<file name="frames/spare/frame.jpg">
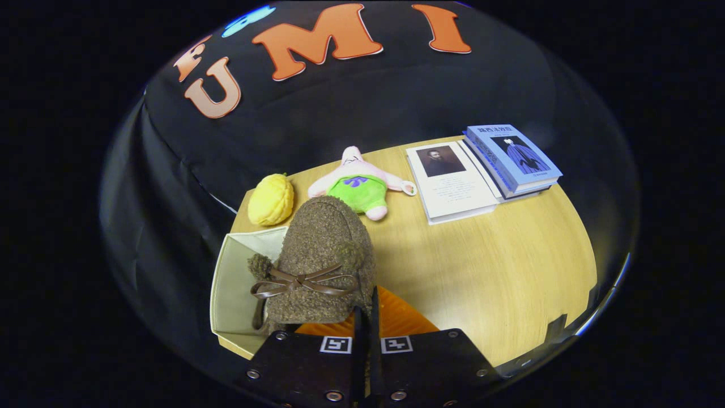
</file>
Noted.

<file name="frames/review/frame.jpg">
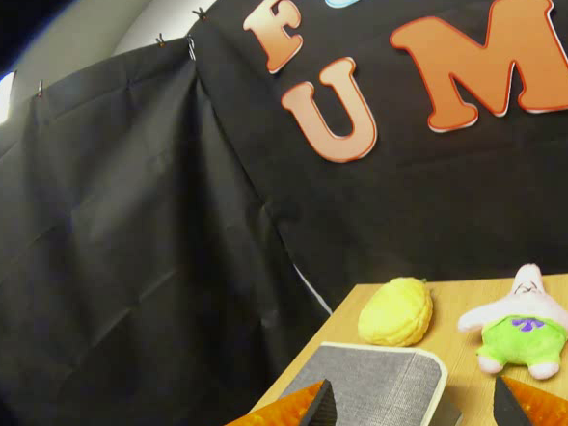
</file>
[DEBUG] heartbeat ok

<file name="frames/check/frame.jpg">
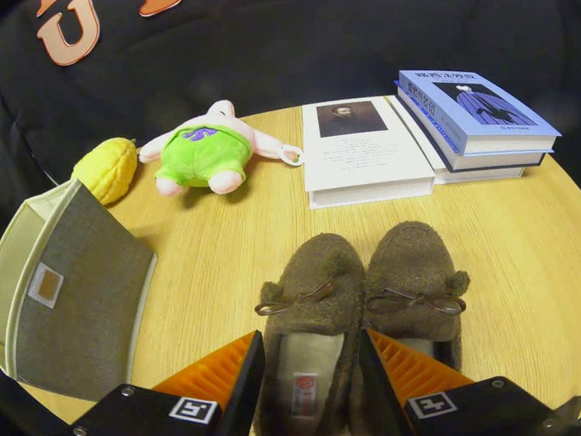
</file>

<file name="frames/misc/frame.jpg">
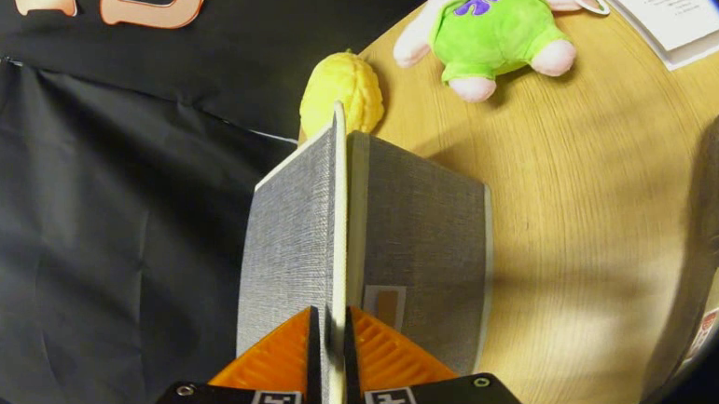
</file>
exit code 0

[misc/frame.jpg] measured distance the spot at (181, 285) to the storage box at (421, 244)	0.86 metres
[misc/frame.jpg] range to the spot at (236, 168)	0.97 metres
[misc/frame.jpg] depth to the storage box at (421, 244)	0.21 metres
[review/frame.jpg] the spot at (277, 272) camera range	1.19 metres
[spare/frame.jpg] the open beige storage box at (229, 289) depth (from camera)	0.28 metres
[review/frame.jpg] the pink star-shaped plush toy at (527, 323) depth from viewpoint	0.33 metres
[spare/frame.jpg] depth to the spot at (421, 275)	0.35 metres
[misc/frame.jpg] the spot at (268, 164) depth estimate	1.04 metres
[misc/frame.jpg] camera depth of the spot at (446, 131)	0.37 metres
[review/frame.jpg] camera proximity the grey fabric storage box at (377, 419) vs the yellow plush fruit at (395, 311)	the grey fabric storage box
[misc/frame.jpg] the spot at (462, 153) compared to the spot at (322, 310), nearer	the spot at (322, 310)
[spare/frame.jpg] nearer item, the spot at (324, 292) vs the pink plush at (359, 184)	the spot at (324, 292)
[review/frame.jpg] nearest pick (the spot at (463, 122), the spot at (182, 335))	the spot at (463, 122)
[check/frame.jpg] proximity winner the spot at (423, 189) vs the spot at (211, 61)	the spot at (423, 189)
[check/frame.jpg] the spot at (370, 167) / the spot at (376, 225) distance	0.09 metres
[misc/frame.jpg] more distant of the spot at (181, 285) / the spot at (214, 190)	the spot at (214, 190)
